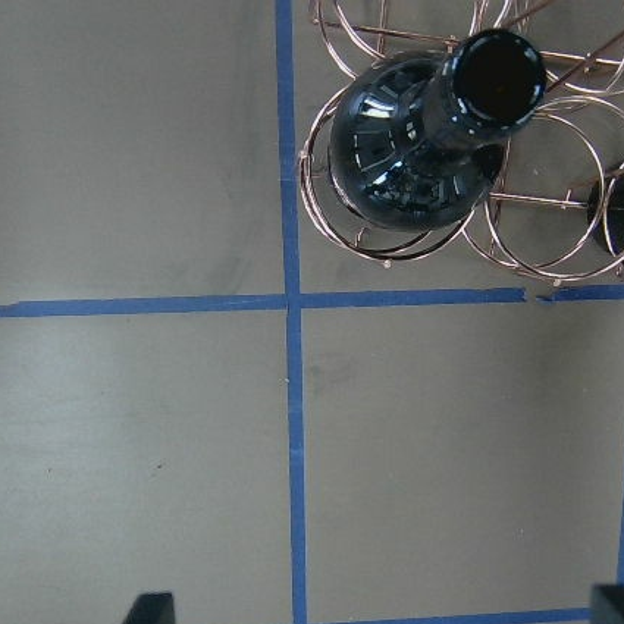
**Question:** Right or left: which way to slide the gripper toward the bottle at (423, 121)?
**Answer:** right

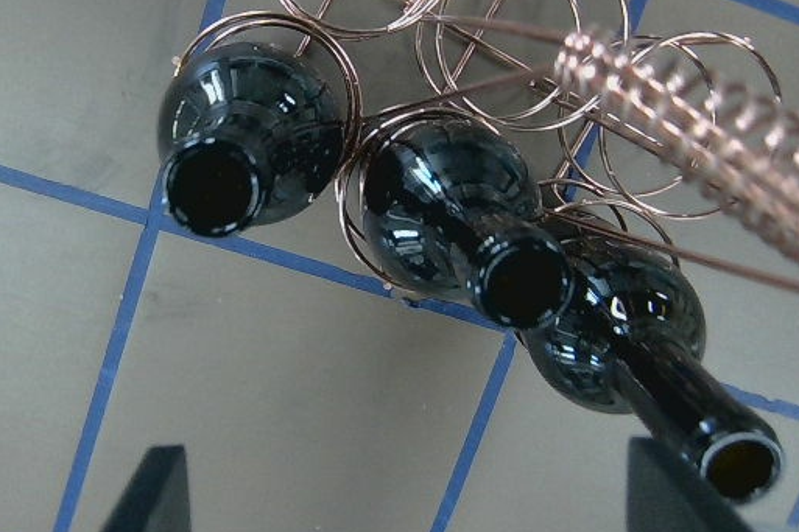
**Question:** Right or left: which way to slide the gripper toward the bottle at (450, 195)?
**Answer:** right

